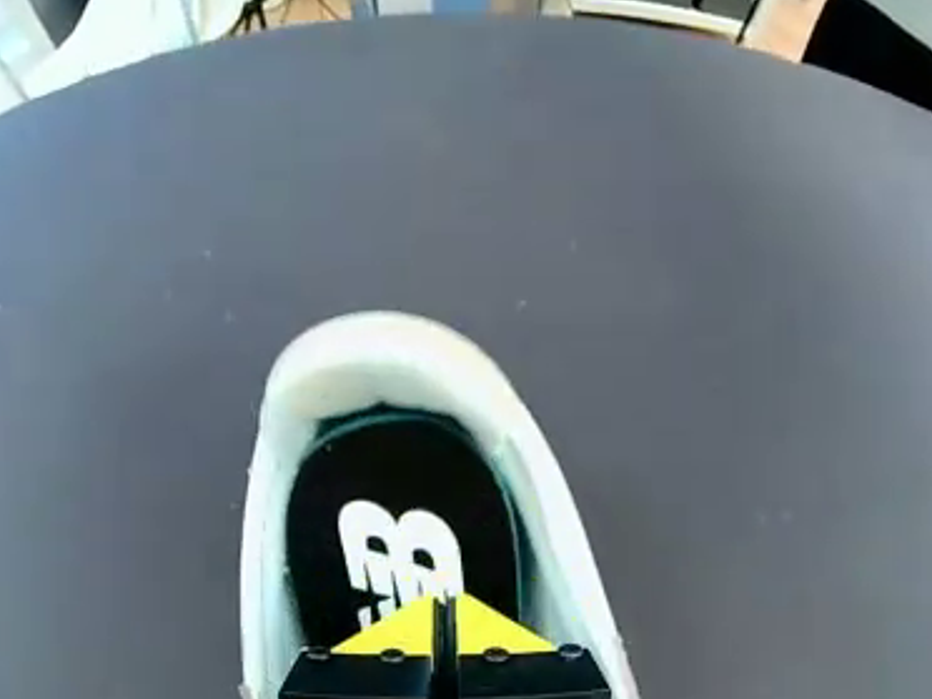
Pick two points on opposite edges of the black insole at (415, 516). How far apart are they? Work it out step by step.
True size: about 5.3 cm
Edge pixels: (287, 538), (507, 502)
Size in the image = sqrt((507 - 287)^2 + (538 - 502)^2) = 223 px
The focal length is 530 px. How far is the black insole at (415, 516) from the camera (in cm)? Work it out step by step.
Distance from the camera = focal length * true size / size in the image = 530 * 5.3 / 223 = 12.6 cm
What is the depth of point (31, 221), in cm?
26.7
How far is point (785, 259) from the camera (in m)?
0.248
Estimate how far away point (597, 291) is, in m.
0.239
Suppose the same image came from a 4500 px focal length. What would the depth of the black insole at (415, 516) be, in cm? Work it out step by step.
Distance from the camera = focal length * true size / size in the image = 4500 * 5.3 / 223 = 107.0 cm
